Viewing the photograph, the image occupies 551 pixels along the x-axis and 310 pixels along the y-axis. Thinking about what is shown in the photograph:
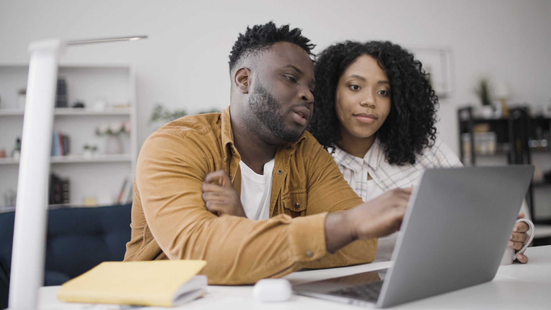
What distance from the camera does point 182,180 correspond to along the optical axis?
3.01 feet

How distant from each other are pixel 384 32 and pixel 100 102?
3.33 m

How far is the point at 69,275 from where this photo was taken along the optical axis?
1.54m

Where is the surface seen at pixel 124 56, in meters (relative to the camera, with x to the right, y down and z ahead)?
(-1.58, -1.03, 4.30)

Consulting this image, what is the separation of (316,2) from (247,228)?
455 cm

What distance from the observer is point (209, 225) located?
0.79 metres

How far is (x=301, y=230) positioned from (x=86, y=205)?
3837 mm

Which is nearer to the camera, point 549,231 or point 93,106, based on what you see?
point 549,231

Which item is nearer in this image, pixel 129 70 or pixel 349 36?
pixel 129 70

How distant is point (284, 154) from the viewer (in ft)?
4.42

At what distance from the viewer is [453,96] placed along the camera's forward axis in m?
5.23

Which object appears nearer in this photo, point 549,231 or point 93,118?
point 549,231

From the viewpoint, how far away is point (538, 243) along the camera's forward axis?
10.2 feet

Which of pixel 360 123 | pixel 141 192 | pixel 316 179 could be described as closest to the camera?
pixel 141 192

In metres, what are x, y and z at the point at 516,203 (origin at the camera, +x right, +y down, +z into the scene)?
(0.45, 0.09, 0.77)

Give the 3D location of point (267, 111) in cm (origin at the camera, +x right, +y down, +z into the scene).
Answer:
(-2, -13, 125)

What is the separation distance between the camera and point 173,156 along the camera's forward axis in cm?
98

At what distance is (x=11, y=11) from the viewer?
13.5ft

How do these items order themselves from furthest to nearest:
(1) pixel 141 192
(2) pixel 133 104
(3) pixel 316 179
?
(2) pixel 133 104 > (3) pixel 316 179 > (1) pixel 141 192

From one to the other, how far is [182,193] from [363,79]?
44.7 inches

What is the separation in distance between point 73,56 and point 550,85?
593cm

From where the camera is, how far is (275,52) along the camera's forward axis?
1.27m

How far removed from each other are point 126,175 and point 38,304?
146 inches
